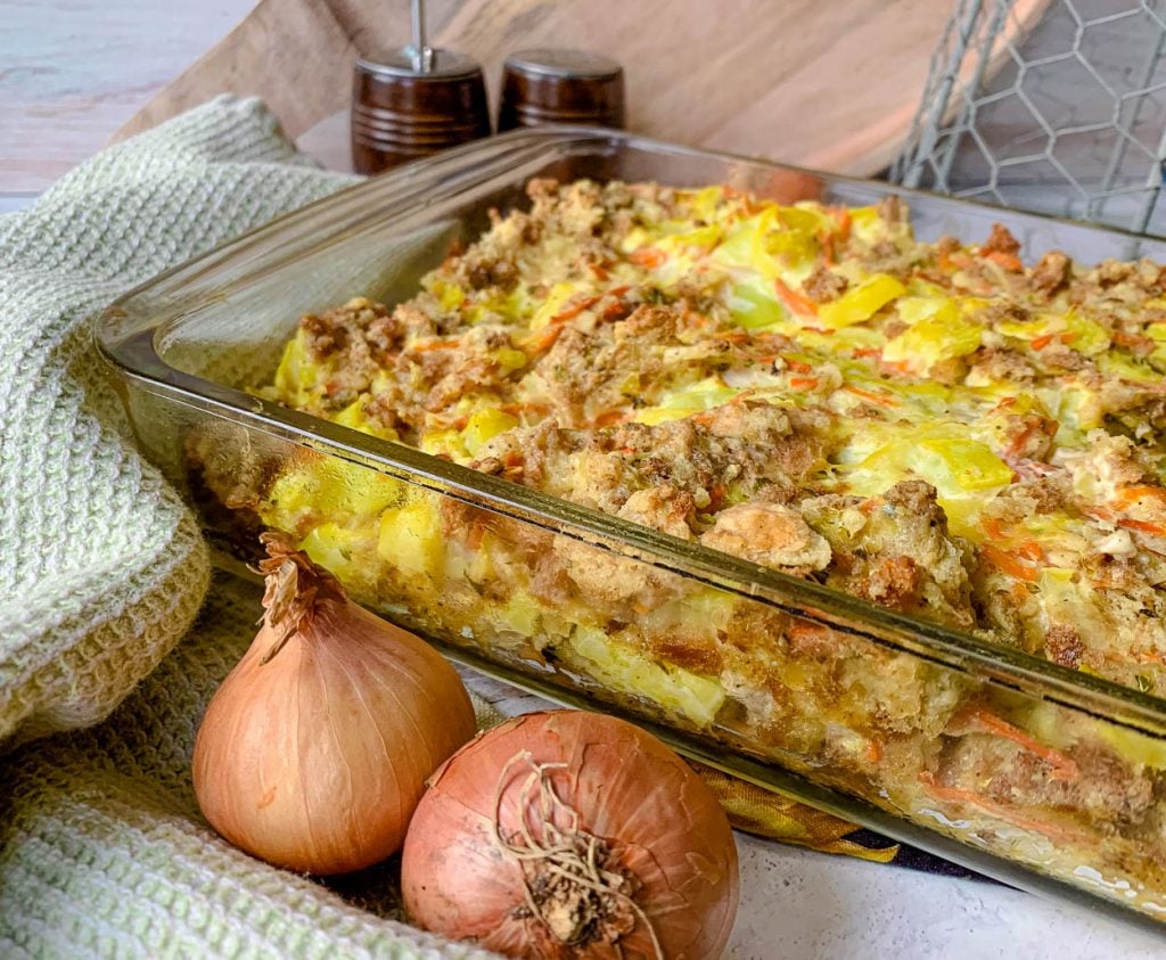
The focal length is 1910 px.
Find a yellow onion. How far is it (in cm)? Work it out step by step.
Position in the image: (325, 728)
Edge pixels: (301, 870), (338, 583)
Apparent span = sqrt((338 - 301)^2 + (870 - 583)^2) = 289 px
Physical span: about 6.3 cm
Depth = focal length * physical span / apparent span = 1910 * 6.3 / 289 = 41.6 cm
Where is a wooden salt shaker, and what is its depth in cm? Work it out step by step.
Position in the image: (560, 90)
Edge pixels: (501, 91), (623, 89)
Apparent span = sqrt((623 - 501)^2 + (91 - 89)^2) = 122 px
Physical span: about 4.6 cm
Depth = focal length * physical span / apparent span = 1910 * 4.6 / 122 = 72.0 cm
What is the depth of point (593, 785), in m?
0.395
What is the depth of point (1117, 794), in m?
0.403
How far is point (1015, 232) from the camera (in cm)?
62.6
